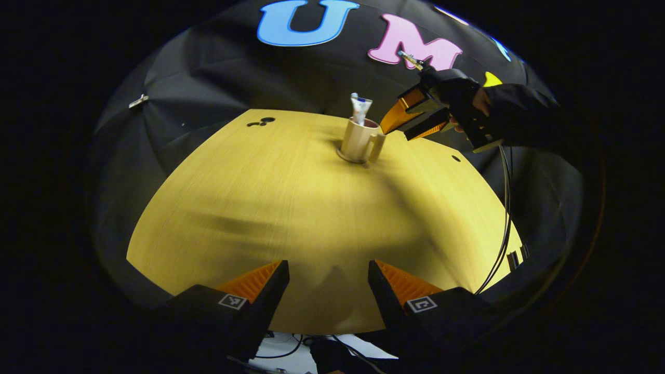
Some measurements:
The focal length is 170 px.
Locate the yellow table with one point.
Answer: (291, 217)
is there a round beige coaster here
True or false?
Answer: True.
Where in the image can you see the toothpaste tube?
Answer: (359, 107)
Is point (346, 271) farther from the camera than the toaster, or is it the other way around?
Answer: This image doesn't seem to have a toaster in it.
